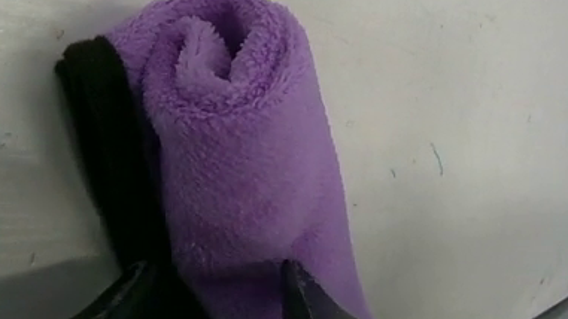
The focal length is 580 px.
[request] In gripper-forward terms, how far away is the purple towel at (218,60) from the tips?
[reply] Roughly 1.0 inches ahead of the tips.
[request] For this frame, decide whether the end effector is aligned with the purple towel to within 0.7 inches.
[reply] no
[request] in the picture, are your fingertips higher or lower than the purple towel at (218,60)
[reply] In the picture, the fingertips appear lower than the purple towel at (218,60).
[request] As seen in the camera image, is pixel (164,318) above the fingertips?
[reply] No.
